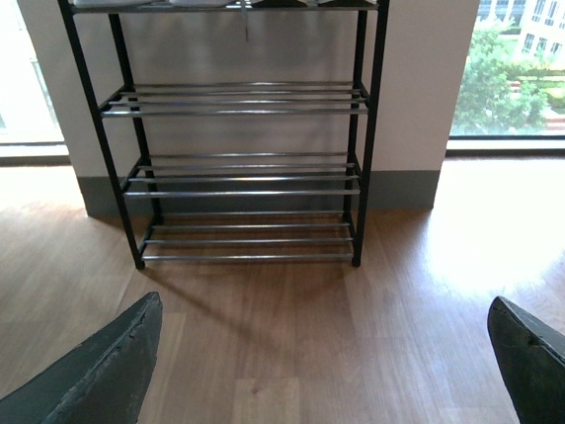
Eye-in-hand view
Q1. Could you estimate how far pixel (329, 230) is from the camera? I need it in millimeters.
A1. Around 1047 millimeters.

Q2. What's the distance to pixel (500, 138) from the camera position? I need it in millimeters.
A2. Looks like 1434 millimeters.

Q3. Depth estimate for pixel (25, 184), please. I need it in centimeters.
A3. Approximately 133.9 centimeters.

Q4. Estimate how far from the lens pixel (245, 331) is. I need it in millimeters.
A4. Estimated at 753 millimeters.

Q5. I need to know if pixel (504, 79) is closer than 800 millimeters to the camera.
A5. no

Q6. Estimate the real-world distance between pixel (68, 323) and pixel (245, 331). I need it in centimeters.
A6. I'd say 35.1 centimeters.

